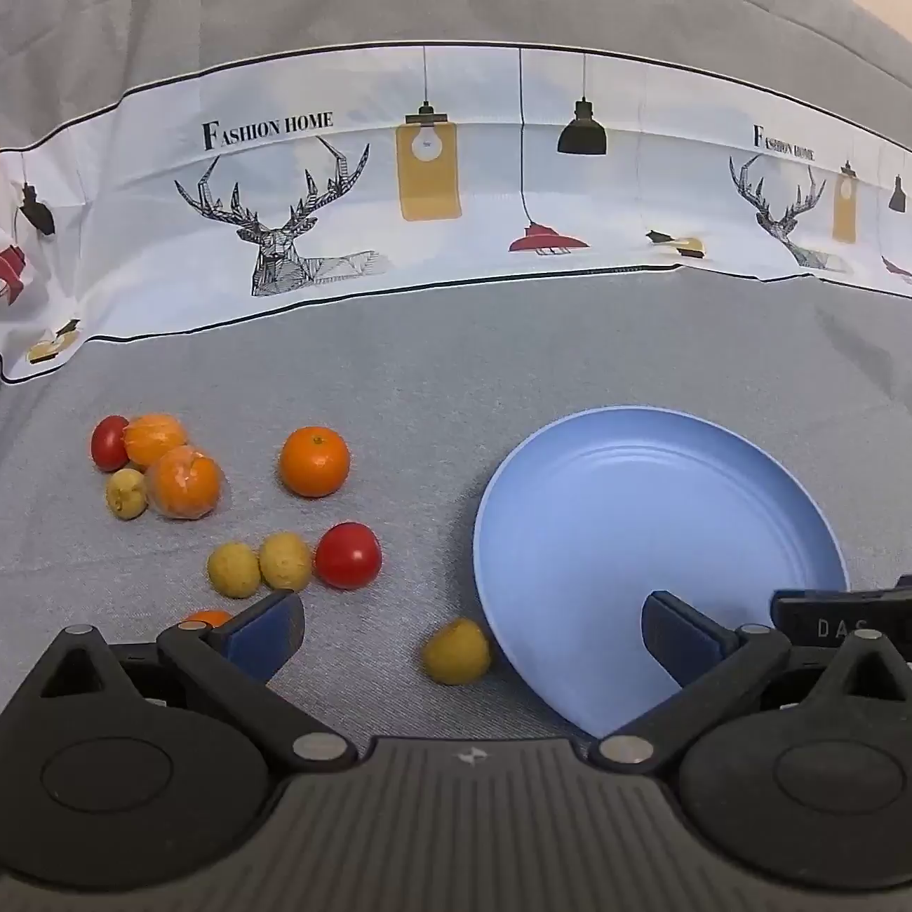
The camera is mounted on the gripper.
If this picture were rotated 90 degrees clockwise, which of the orange located at (313,457) or the small yellow fruit located at (457,654) would be further left?
The small yellow fruit.
Cropping steadily from the right border, which object starts losing pixels first: the small yellow fruit located at (457,654) or the orange located at (313,457)?
The small yellow fruit.
Which way, right or left in the image, would the small yellow fruit located at (457,654) be shoved if the orange located at (313,457) were pushed straight into it?
Right.
